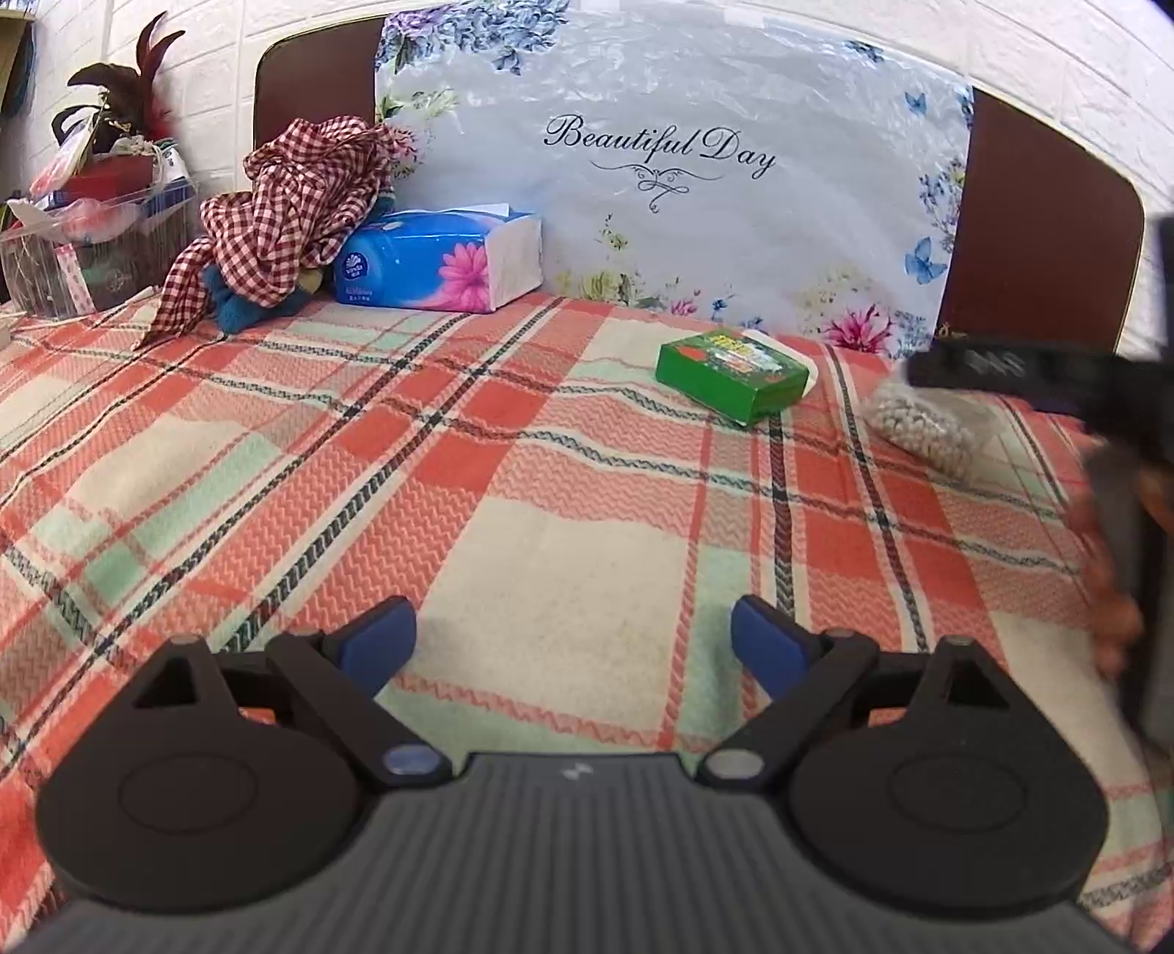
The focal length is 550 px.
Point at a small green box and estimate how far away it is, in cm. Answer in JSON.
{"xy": [731, 375], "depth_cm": 24.9}
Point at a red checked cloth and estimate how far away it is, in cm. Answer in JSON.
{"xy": [294, 213], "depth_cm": 29.6}
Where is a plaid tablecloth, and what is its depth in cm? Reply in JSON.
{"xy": [514, 456], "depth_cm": 21.9}
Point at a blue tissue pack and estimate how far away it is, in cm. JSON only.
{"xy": [437, 261], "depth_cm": 33.7}
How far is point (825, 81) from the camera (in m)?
0.285
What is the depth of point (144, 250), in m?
0.404
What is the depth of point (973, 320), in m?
0.340
